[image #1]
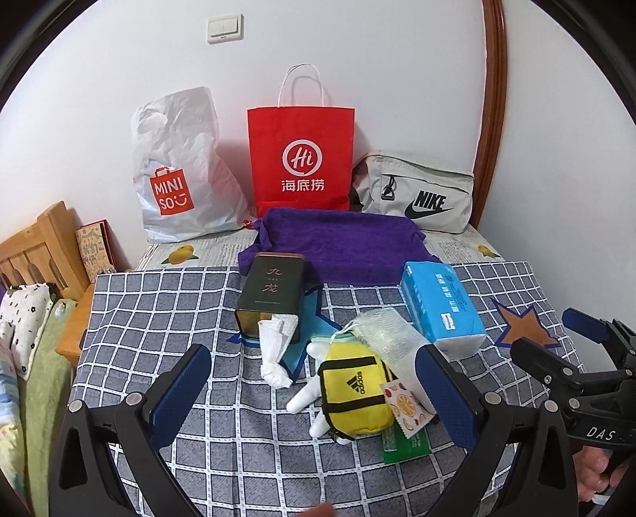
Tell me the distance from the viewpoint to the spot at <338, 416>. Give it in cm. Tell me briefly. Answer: Approximately 21.4 centimetres.
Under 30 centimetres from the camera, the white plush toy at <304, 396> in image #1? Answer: yes
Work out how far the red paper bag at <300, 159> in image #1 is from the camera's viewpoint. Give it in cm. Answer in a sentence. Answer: That's 49.1 centimetres.
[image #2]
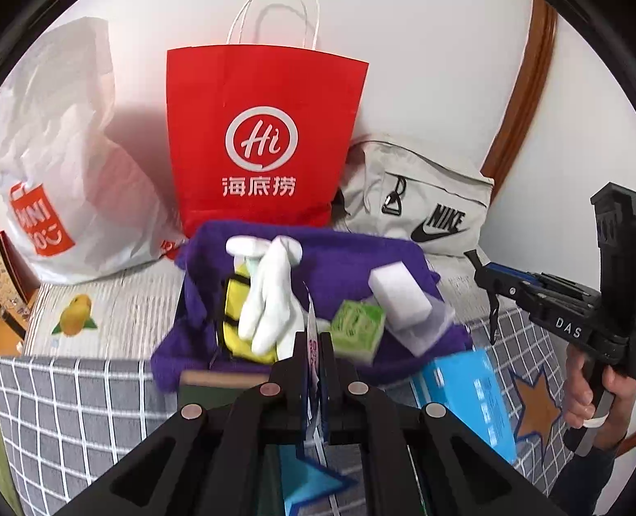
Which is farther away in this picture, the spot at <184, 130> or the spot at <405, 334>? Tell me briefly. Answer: The spot at <405, 334>, by depth.
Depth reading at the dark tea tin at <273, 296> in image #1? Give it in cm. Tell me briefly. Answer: About 30.1 centimetres from the camera.
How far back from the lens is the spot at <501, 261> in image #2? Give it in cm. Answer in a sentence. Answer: It's about 58.5 centimetres away.
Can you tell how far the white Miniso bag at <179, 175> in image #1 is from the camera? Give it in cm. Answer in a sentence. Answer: I'd say 38.7 centimetres.
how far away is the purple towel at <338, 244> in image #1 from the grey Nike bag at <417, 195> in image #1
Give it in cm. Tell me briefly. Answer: Approximately 24.5 centimetres.
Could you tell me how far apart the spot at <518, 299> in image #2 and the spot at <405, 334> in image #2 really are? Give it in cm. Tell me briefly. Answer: Roughly 16.7 centimetres in a straight line.
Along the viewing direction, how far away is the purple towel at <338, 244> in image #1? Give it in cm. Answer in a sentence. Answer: I'd say 49.8 centimetres.
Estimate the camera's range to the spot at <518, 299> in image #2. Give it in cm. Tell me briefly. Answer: Roughly 14.3 centimetres from the viewpoint.
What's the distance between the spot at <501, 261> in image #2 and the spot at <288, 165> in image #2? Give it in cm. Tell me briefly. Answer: Straight line: 64.8 centimetres.
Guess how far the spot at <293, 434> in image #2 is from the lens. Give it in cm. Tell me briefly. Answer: Roughly 5.8 centimetres.
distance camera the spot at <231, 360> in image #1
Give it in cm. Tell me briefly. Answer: Somewhere near 29.2 centimetres.
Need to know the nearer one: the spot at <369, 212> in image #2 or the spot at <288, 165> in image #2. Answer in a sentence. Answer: I'd say the spot at <288, 165> in image #2.
